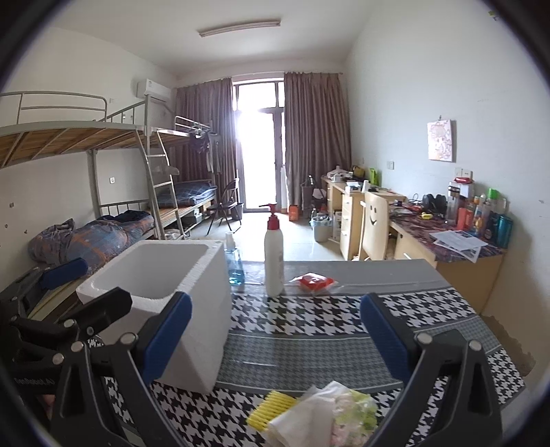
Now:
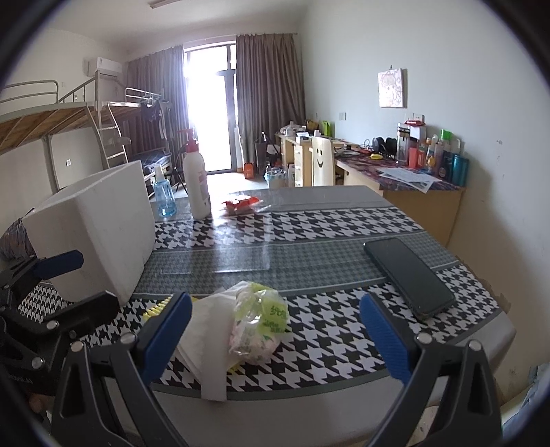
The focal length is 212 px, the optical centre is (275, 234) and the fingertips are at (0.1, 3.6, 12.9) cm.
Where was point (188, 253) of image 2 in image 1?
[270, 340]
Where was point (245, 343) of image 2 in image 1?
[349, 442]
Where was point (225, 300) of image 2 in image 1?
[325, 403]
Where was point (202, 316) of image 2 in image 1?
[305, 418]
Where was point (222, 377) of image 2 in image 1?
out of view
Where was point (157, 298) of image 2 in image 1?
[246, 390]
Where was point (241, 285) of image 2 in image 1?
[334, 385]
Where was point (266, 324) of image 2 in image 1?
[364, 427]
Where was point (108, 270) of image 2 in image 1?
[199, 371]
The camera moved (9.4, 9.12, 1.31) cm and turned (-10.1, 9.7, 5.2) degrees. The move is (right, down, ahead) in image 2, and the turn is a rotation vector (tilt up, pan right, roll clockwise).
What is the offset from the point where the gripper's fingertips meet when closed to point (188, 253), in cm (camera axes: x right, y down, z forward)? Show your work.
Same point in image 1: (270, 340)
Lens distortion: too large to triangulate
Depth by eye ≈ 33.2 cm
Right of the camera ≈ -14.6 cm
Down from the camera ≈ 3.1 cm
From the fingertips = (right, down, depth) - fingertips = (-14.6, 3.1, 33.2) - (0.1, 3.6, 12.9) = (-14.7, -0.5, 20.3) cm
Would the fingertips close on that exact spot? no
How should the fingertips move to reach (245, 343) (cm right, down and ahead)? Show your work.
Same point in image 1: (349, 442)
Lens distortion: too large to triangulate
Depth by eye ≈ 15.9 cm
Right of the camera ≈ -2.5 cm
Down from the camera ≈ 9.1 cm
From the fingertips = (right, down, depth) - fingertips = (-2.5, 9.1, 15.9) - (0.1, 3.6, 12.9) = (-2.6, 5.5, 3.0) cm
Would the fingertips close on that exact spot? no
